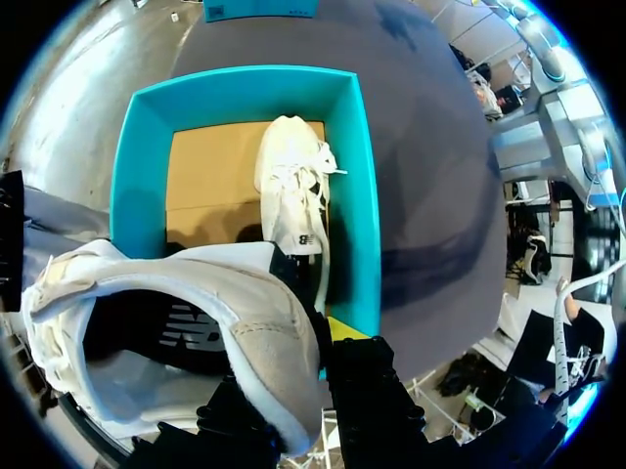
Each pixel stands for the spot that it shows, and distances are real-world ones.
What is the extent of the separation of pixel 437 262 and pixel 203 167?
1.631 ft

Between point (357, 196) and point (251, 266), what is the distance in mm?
165

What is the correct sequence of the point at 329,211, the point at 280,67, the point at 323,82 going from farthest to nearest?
the point at 329,211 → the point at 323,82 → the point at 280,67

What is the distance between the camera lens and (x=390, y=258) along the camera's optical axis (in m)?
0.37

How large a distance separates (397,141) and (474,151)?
12.51 inches

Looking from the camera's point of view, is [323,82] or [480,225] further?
[480,225]

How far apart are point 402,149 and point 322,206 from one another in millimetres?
255

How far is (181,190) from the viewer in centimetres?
28.3

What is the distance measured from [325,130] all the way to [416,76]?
0.38 meters

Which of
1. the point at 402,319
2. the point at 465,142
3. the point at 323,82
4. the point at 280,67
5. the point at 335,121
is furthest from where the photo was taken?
the point at 465,142

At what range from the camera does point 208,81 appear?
0.18 metres

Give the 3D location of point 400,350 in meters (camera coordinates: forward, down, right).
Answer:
(0.386, 0.250, 0.200)

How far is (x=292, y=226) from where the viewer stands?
0.733 ft

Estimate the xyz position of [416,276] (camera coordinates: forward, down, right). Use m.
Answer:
(0.384, 0.076, 0.216)

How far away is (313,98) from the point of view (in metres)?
0.25

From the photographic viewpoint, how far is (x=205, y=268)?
3.39 inches

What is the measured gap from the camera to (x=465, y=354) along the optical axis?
58.67 inches

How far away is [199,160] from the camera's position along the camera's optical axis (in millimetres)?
288

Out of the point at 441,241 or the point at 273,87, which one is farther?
the point at 441,241

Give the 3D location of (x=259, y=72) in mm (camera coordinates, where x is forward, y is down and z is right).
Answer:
(182, -199, -62)

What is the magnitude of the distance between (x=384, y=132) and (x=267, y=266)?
15.08 inches

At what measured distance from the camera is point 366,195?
8.49 inches

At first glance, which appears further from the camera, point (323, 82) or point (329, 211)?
point (329, 211)
